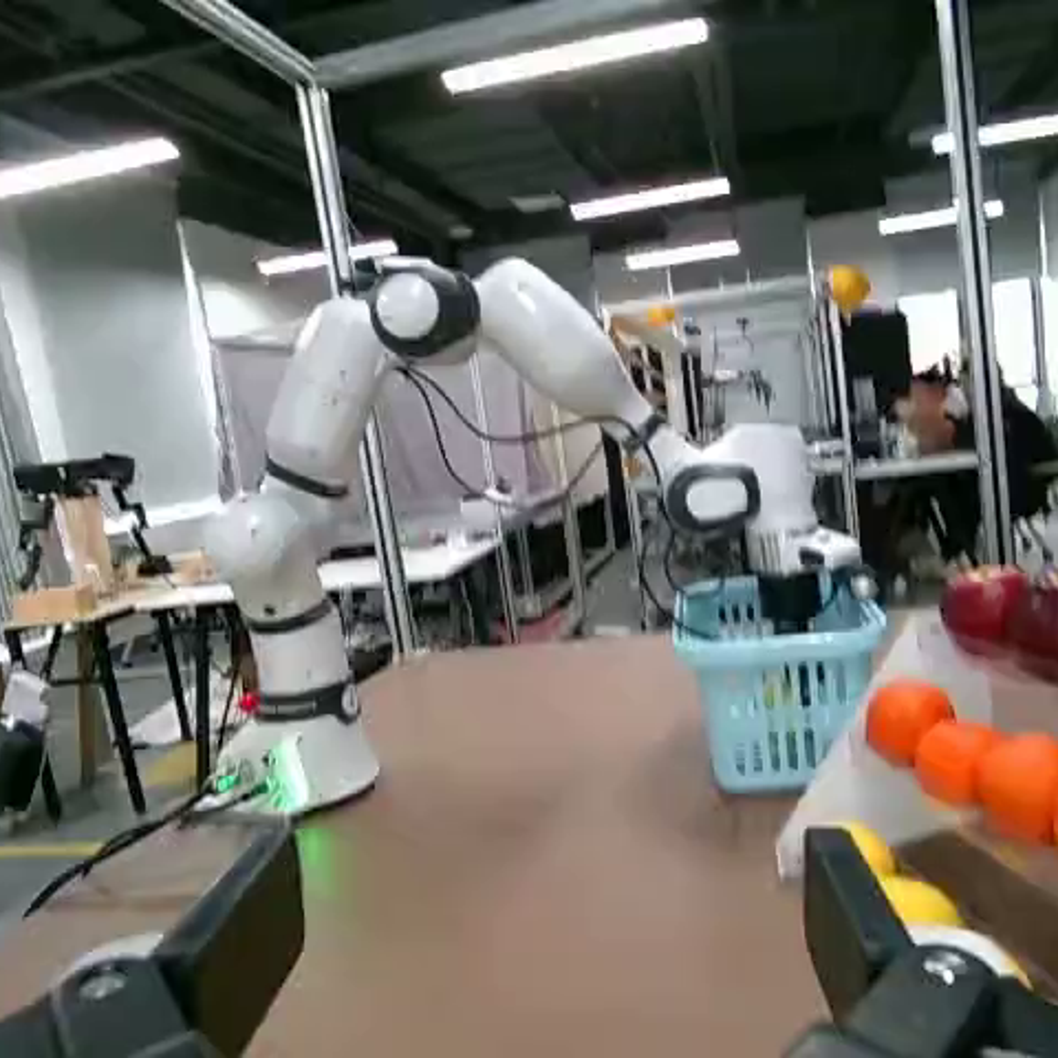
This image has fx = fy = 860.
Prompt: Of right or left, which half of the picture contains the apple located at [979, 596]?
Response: Right

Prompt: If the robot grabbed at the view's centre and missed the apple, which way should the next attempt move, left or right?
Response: Right

